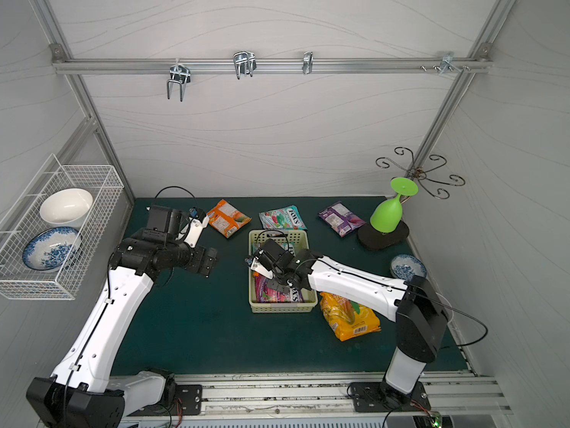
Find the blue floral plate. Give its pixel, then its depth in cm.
(48, 249), 65.7 cm
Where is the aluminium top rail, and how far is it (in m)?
(59, 63), 0.780 m
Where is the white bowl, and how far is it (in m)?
(69, 205), 0.734 m
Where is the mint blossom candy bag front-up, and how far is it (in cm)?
(289, 217), 115.3 cm
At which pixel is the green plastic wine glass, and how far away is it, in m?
(385, 216), 0.870 m
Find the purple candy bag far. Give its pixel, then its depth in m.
(341, 219), 1.150 m
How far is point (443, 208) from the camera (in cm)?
80.5
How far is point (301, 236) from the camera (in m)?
1.040
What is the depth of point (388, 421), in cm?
72.5
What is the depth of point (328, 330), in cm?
87.9
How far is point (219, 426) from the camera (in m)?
0.714
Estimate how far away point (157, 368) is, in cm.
66.7
